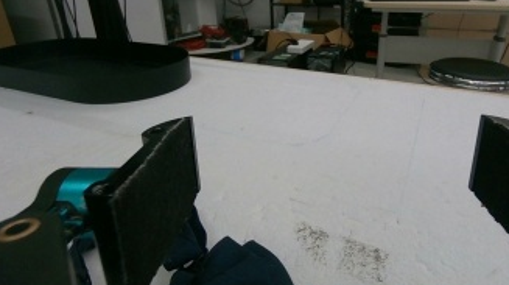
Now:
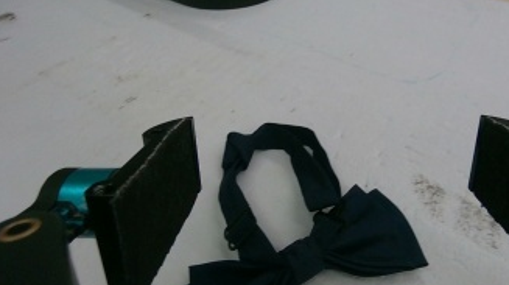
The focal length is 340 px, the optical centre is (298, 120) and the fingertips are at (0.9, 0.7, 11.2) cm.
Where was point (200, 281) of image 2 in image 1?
out of view
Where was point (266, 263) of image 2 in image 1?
out of view
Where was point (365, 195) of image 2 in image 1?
[239, 248]
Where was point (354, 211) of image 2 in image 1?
[222, 263]
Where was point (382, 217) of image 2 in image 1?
[256, 267]
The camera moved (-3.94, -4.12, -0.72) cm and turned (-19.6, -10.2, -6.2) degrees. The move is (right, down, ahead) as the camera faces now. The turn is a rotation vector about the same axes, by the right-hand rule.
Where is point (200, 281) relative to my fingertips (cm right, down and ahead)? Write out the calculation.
In image 1: out of view, so can't triangulate
Estimated depth ≈ 15.4 cm
Right of the camera = (x − centre x) × depth ÷ focal length = (200 − 298) × 15.4 ÷ 340 = -4.4 cm
Down from the camera = (y − centre y) × depth ÷ focal length = (281 − 120) × 15.4 ÷ 340 = 7.3 cm
From the fingertips = (right, down, depth) − fingertips = (-4.4, 7.3, 15.4) − (0.9, 0.7, 11.2) = (-5.3, 6.6, 4.2) cm
Would closing now pinch that exact spot? no
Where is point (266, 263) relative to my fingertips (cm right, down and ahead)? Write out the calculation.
In image 1: out of view, so can't triangulate
Estimated depth ≈ 15.2 cm
Right of the camera = (x − centre x) × depth ÷ focal length = (266 − 298) × 15.2 ÷ 340 = -1.4 cm
Down from the camera = (y − centre y) × depth ÷ focal length = (263 − 120) × 15.2 ÷ 340 = 6.4 cm
From the fingertips = (right, down, depth) − fingertips = (-1.4, 6.4, 15.2) − (0.9, 0.7, 11.2) = (-2.3, 5.7, 4.0) cm
Would closing now pinch that exact spot? no
